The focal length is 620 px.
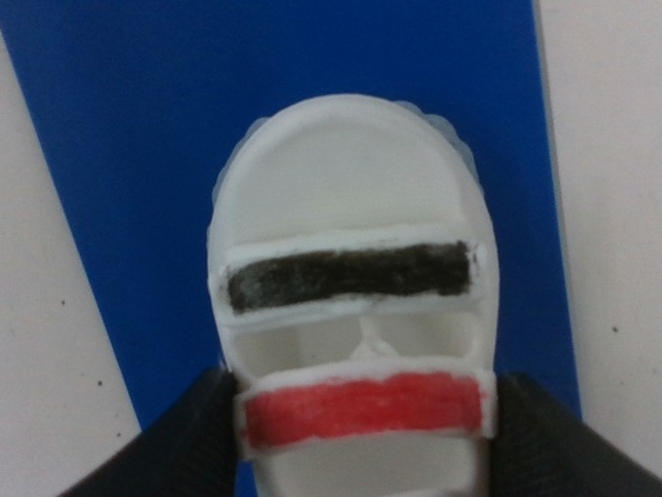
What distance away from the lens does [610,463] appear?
8.3 centimetres

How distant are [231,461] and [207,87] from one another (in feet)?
0.247

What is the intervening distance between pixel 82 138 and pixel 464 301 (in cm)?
8.9

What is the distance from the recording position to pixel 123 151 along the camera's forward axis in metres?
0.137

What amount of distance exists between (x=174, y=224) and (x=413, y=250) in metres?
0.059

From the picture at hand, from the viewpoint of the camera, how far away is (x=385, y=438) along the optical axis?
0.106 meters

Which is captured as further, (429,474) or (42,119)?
(42,119)

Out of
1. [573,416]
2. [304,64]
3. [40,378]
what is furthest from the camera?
[40,378]

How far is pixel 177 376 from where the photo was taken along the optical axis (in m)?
0.150

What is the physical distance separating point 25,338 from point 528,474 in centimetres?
11.7

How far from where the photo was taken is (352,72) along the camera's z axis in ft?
0.426

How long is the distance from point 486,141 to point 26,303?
4.37 inches

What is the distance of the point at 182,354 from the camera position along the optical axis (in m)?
0.149

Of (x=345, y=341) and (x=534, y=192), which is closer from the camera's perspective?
(x=345, y=341)

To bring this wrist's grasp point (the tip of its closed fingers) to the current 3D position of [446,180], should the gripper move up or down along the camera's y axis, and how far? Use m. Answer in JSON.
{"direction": "up", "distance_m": 0.044}

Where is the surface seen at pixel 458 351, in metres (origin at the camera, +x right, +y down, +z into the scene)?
(0.023, 0.018, 0.112)

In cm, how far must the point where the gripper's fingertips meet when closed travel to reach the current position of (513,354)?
4.6

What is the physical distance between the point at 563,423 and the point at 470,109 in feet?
0.217

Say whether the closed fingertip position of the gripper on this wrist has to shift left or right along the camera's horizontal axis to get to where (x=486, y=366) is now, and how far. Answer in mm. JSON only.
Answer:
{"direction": "right", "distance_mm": 22}

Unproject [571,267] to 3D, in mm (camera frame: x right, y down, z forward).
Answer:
(53, 4, 139)

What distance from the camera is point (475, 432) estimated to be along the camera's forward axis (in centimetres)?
10.8

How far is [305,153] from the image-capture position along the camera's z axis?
11.5 cm

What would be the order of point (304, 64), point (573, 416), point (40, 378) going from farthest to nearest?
point (40, 378) > point (304, 64) > point (573, 416)

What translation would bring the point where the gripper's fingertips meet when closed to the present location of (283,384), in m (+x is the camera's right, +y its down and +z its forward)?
(-0.014, -0.008, -0.012)

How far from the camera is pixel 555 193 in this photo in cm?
13.4

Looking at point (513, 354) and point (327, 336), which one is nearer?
point (327, 336)

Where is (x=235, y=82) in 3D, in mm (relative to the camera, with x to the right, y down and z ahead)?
(-20, -35, 132)
